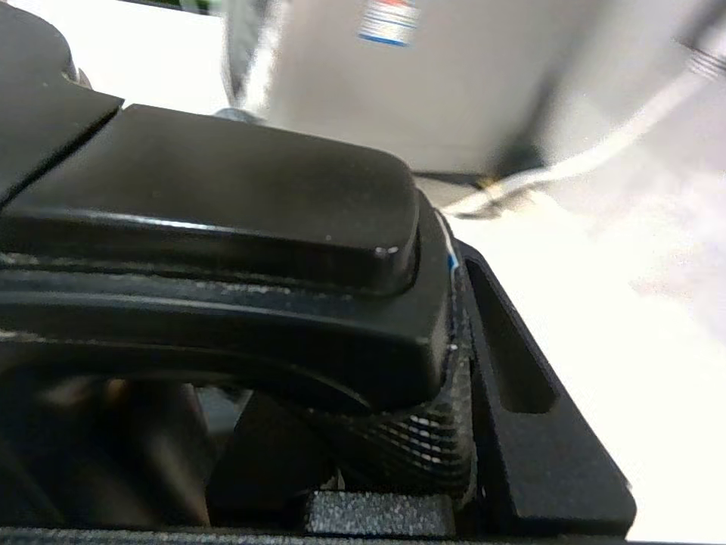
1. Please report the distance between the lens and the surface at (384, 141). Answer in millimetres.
575
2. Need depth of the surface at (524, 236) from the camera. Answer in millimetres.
649
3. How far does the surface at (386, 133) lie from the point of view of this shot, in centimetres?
57.0
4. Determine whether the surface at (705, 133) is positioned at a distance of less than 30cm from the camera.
No
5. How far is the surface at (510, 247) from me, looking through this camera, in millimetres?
631
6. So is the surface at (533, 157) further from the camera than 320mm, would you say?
Yes
